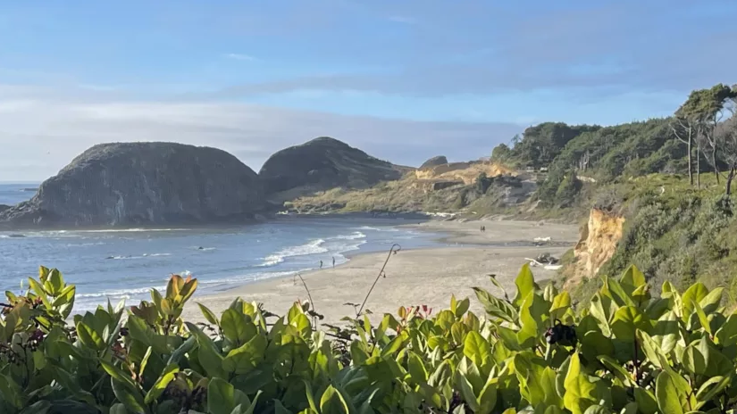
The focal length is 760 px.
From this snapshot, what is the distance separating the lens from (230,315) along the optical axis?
1.94m

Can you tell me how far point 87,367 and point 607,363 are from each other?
1271 millimetres

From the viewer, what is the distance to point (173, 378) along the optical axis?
5.92 ft

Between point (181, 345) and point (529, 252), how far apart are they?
169 ft

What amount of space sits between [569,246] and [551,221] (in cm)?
2173

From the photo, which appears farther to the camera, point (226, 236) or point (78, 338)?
point (226, 236)

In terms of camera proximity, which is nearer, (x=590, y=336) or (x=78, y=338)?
(x=590, y=336)

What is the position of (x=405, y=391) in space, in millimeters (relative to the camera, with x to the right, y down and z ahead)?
(84, 430, 1749)

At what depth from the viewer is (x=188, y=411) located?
1651 mm

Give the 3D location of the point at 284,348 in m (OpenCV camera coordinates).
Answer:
(-0.21, 0.36, 1.89)

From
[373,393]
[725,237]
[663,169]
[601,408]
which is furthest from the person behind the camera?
[663,169]

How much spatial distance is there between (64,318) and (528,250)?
52.6 m

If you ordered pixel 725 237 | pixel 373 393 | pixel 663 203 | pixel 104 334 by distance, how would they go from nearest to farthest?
pixel 373 393, pixel 104 334, pixel 725 237, pixel 663 203

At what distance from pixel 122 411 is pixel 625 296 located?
1.23 meters

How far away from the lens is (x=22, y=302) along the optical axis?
2.54 m

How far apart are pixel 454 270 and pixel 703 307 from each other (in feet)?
129

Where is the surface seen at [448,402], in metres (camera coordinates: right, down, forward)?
(0.17, 0.43, 1.64)

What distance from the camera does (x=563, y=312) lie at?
79.6 inches

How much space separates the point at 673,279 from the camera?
82.3 ft

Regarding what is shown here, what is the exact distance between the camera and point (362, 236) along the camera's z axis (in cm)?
7054

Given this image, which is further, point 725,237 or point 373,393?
point 725,237

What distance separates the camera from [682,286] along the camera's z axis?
25120 millimetres

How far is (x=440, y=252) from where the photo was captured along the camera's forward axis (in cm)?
5060
